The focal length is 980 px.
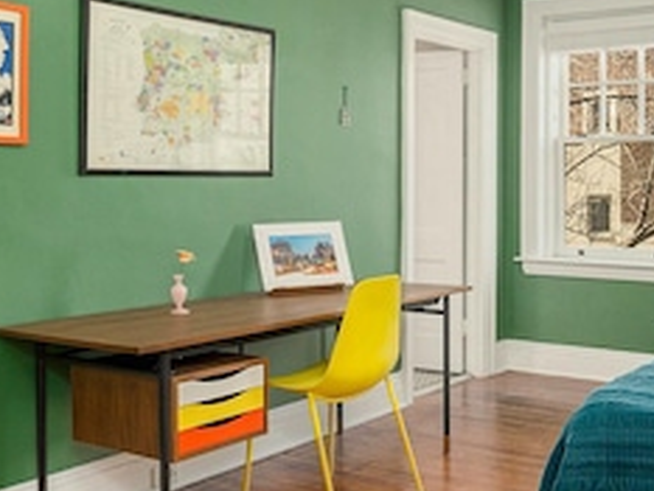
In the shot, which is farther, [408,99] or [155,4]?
[408,99]

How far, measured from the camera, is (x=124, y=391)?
3519 millimetres

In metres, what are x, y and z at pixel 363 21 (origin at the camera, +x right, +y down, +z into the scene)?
(0.20, -1.15, 5.02)

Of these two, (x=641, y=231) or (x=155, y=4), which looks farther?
(x=641, y=231)

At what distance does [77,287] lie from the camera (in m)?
3.90

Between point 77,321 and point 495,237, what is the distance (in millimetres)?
2994

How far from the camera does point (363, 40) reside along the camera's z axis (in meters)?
5.03

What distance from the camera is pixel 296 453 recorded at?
4.66 metres

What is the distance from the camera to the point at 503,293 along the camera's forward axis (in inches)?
245

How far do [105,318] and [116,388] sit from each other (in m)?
0.38

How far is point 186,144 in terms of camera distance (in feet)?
13.9

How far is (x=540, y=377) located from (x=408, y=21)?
2333mm

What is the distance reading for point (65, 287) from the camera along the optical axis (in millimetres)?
3870

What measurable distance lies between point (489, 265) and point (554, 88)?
1192mm

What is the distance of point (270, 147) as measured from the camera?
4.58 metres

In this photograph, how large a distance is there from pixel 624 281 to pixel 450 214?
45.4 inches

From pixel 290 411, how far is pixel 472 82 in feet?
7.85

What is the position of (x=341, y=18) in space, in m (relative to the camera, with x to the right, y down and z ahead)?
(0.08, -1.13, 4.89)

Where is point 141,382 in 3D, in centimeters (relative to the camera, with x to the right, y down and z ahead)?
(-57, 44, 344)

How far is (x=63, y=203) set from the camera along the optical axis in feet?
12.6
